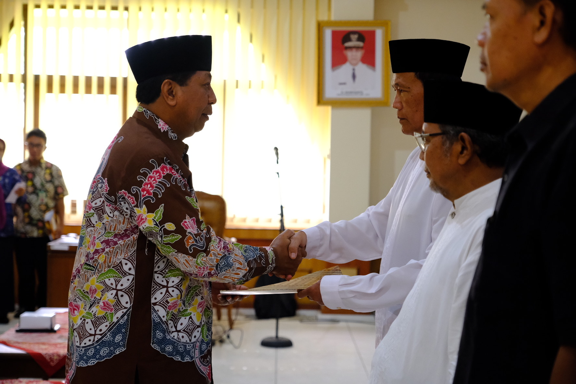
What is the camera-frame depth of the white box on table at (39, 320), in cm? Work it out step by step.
Edge pixels: (19, 320), (55, 321)
Physical size across the view ≈ 20.6 cm
Size in pixels = √((55 - 19)² + (321 - 320)²) = 36 px
Focal length ≈ 520 px
Distance = focal length · physical size / size in pixels = 520 · 20.6 / 36 = 297.6 cm
